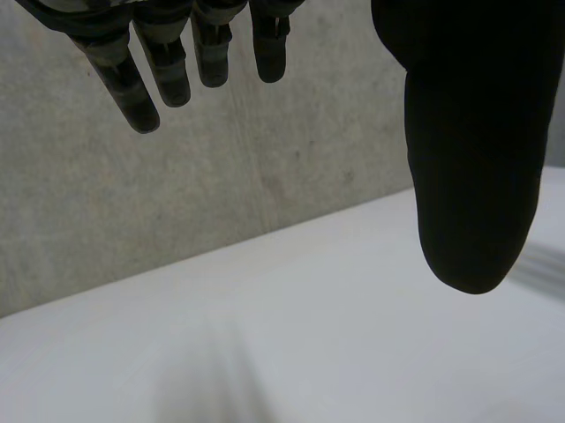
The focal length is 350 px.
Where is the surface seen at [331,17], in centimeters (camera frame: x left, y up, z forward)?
(-9.7, 39.9, 69.4)

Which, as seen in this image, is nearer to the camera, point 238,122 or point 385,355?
point 385,355

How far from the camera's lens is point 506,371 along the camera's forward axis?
0.984 ft

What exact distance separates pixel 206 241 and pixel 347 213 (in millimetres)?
313

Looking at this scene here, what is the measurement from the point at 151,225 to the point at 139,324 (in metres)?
0.23

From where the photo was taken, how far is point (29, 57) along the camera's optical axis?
552 mm

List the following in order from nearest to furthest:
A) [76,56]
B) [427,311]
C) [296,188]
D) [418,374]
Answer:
[418,374], [427,311], [76,56], [296,188]

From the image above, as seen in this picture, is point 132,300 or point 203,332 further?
point 132,300

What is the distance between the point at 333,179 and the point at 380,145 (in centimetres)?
14.0

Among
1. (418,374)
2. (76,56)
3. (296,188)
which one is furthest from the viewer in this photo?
(296,188)

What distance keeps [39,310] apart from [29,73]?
409 mm

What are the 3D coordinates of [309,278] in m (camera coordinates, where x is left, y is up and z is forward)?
(-0.040, -0.097, 0.530)

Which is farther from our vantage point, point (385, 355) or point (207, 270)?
point (207, 270)

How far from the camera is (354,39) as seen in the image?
0.72 meters

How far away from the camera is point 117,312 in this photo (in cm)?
55.2

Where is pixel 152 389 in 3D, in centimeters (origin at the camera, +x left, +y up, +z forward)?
(13.9, -18.7, 36.6)

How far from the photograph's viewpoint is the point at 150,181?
0.66 m

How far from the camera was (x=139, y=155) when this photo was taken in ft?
2.10

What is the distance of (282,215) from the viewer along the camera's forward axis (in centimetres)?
76.1

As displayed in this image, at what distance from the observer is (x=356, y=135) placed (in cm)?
77.4

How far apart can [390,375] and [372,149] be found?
57.2cm

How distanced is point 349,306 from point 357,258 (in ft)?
0.44

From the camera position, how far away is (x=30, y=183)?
59.4 cm
